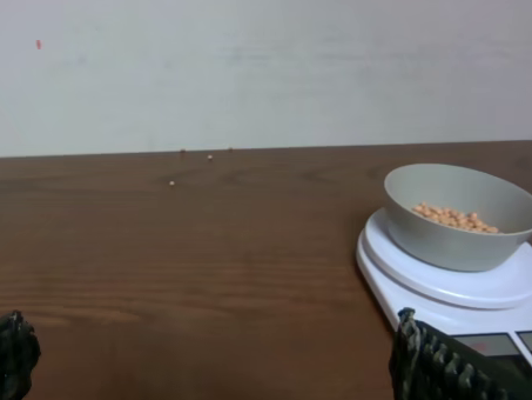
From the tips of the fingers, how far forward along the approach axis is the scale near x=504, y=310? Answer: Approximately 152 mm.
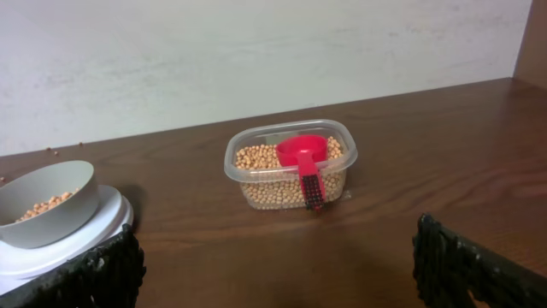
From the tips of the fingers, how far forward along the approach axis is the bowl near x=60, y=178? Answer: Approximately 243 mm.
